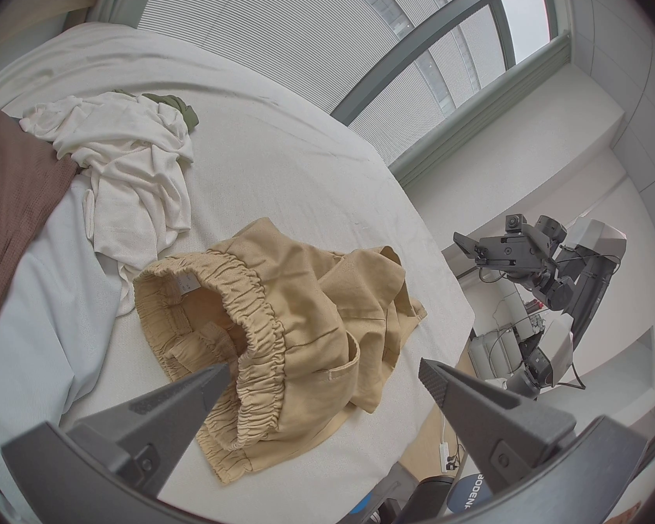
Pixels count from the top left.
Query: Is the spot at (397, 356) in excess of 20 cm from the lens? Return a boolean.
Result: True
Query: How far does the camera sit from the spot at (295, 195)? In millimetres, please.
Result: 372 mm.
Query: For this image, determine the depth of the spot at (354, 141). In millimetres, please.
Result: 1071 mm.
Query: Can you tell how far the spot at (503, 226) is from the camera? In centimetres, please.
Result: 186.0 cm.
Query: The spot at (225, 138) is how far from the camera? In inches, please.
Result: 12.3 in.
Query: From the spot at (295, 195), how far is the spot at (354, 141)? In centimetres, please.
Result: 93.3 cm.
